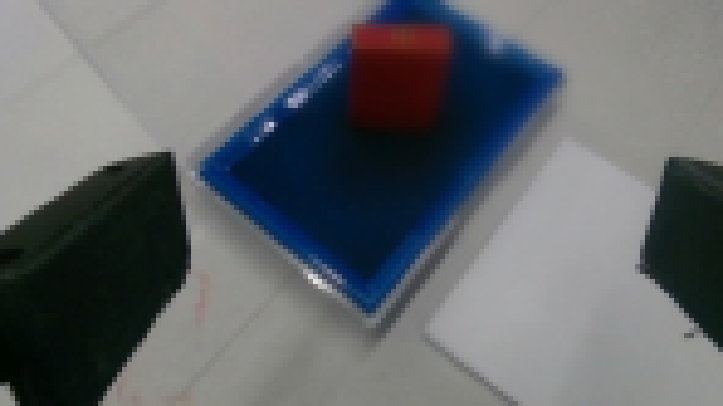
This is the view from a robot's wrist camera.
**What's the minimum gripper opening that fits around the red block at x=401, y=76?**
1.3 inches

